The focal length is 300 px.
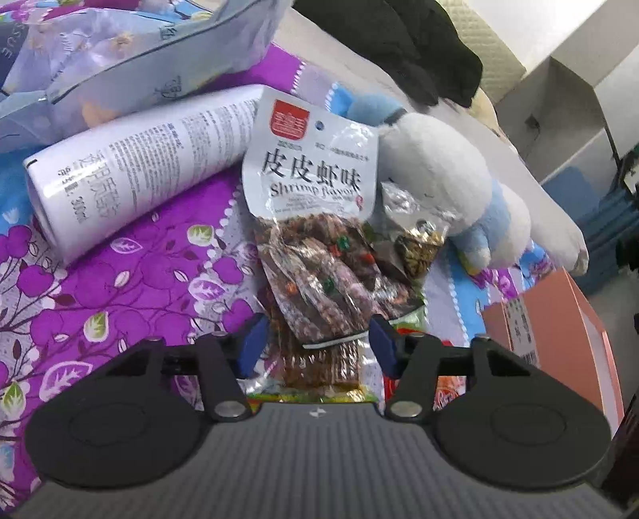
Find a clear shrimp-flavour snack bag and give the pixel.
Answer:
(320, 224)

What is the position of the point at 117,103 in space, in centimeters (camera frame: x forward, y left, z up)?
(11.4, 10.3, 7.5)

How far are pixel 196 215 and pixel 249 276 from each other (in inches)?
2.05

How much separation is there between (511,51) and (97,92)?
2061mm

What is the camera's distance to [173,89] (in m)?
0.14

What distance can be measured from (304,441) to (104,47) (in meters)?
0.24

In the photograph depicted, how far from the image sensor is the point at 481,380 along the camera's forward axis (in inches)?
2.59

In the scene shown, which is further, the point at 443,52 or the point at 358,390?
the point at 443,52

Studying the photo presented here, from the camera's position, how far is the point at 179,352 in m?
0.09

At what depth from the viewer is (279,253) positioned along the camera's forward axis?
0.610ft

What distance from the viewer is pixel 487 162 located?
533mm

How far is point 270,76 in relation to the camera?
9.24 inches

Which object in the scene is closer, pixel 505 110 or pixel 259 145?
pixel 259 145

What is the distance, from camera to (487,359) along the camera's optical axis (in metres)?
0.08

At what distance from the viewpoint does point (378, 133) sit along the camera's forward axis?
0.25 metres

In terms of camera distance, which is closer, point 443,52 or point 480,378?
point 480,378

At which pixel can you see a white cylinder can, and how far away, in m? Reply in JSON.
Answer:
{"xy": [136, 160], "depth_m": 0.121}

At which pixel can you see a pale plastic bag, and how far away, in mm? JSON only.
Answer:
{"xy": [120, 52], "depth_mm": 131}

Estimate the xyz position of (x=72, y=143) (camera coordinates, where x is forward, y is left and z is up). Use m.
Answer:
(0.097, 0.115, 0.050)

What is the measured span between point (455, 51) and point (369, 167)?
0.58m
